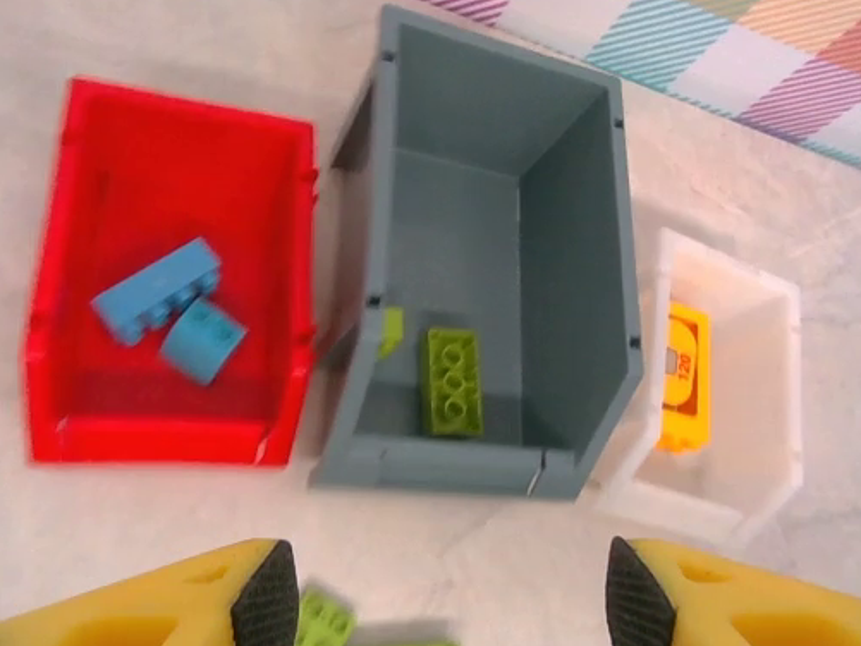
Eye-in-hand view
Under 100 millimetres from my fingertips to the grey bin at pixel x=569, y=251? no
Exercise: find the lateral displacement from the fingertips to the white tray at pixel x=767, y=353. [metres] 0.222 metres to the right
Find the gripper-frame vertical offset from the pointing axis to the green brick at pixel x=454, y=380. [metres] 0.141 metres down
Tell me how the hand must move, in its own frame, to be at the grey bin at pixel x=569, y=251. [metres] 0.076 metres to the right / 0.074 metres down / 0.329 metres forward
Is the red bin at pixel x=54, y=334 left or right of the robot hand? left
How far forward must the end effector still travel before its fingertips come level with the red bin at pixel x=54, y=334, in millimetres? ~191 millimetres
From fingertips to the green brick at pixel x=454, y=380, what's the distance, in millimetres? ~319 millimetres
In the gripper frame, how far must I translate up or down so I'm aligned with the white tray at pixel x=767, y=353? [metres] 0.153 metres down
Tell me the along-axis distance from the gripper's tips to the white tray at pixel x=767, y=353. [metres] ~0.340 metres
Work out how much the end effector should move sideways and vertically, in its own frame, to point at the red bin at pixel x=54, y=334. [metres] 0.171 metres to the left / 0.060 metres down
